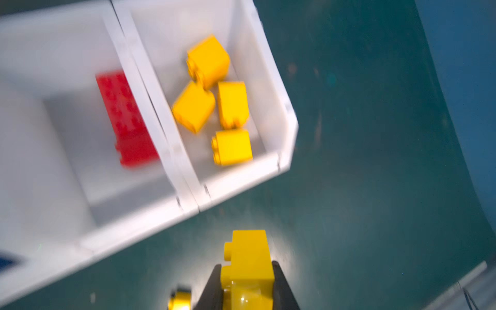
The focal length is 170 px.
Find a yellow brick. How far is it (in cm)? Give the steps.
Position in the image: (193, 107)
Edges: (179, 96), (208, 116)
Apparent span = √((208 - 179)² + (116 - 96)²) = 35 px
Physical span ≈ 3.7 cm
Depth = focal length × physical span / apparent span = 170 × 3.7 / 35 = 18.0 cm
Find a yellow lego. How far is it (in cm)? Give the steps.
Position in the image: (207, 60)
Edges: (190, 75), (225, 50)
Apparent span = √((225 - 190)² + (75 - 50)²) = 43 px
Physical span ≈ 4.8 cm
Depth = focal length × physical span / apparent span = 170 × 4.8 / 43 = 19.0 cm
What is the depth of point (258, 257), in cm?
7.8
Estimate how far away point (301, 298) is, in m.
0.244
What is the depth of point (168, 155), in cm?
14.3
